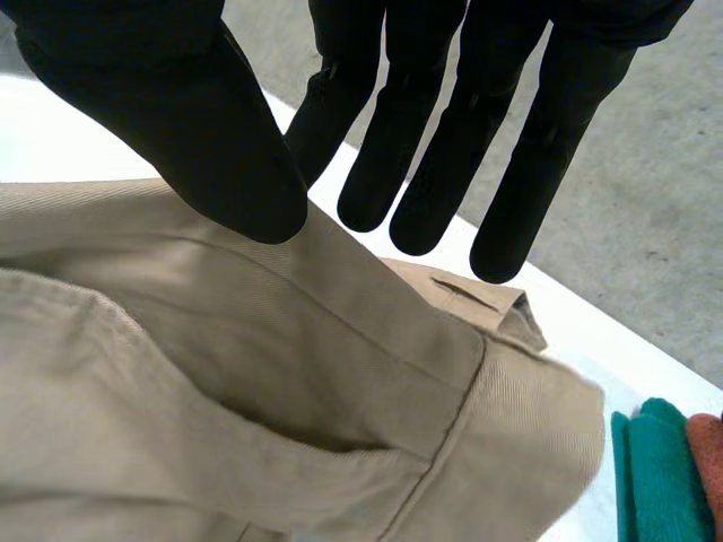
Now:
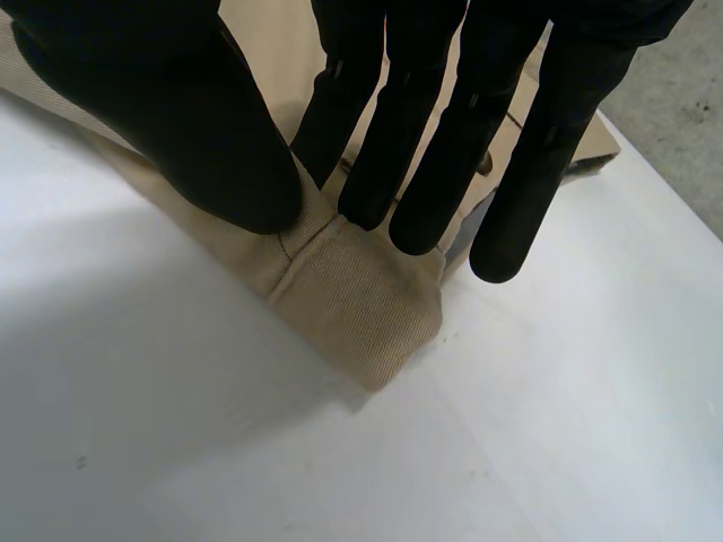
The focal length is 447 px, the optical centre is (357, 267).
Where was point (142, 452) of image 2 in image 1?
out of view
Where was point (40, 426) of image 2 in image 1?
out of view
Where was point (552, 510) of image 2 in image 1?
out of view
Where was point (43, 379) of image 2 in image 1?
out of view
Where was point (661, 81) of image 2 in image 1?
[480, 182]
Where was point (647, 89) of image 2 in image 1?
[474, 188]
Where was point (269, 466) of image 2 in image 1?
out of view
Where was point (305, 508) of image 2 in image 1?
out of view
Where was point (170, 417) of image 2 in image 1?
out of view
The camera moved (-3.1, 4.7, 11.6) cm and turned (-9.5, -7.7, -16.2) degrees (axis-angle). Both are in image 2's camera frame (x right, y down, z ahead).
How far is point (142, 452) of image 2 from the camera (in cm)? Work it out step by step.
In image 1: out of view, so can't triangulate
Depth: about 11.9 cm
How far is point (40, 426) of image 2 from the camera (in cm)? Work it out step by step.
In image 1: out of view, so can't triangulate
Depth: about 11.2 cm
